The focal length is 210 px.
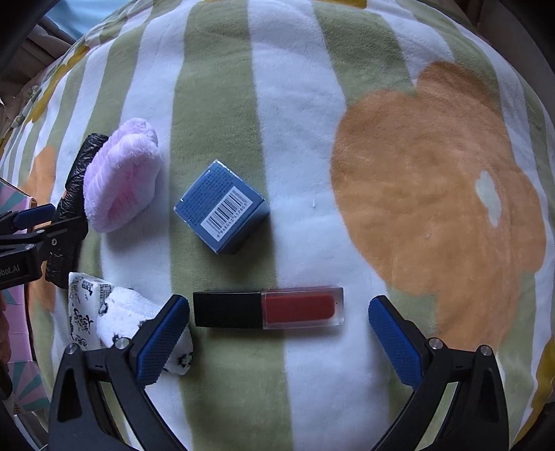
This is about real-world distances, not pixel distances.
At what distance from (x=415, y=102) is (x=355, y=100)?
0.056 meters

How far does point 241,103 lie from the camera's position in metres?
0.133

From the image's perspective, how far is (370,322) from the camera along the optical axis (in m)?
0.105

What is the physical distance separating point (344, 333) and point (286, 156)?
116 mm

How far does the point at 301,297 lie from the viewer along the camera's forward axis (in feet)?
0.343

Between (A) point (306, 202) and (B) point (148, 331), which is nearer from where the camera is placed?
(B) point (148, 331)

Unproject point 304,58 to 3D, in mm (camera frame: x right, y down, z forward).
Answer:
(22, -146, 129)

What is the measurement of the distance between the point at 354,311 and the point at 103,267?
186 mm

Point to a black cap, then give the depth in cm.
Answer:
(228, 310), 10.7 cm

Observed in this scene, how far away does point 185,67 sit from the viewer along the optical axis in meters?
0.138

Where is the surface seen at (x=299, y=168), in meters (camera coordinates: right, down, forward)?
(0.014, -0.043, 0.131)

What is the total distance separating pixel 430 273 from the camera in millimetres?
108

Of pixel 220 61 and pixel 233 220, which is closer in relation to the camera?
pixel 233 220

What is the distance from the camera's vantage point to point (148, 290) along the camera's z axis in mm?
123

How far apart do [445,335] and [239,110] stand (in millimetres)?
216

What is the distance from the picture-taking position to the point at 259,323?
0.344 ft

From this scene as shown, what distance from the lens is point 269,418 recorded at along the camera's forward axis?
0.098m

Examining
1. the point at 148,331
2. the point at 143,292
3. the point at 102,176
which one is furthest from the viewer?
the point at 143,292

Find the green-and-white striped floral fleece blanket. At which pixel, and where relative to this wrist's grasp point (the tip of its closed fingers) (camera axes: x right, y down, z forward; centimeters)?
(305,104), offset (1.9, -13.1, 0.2)

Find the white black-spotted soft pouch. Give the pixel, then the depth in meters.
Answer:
(128, 314), 0.093 meters

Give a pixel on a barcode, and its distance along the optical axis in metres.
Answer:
[222, 208], 0.104 metres
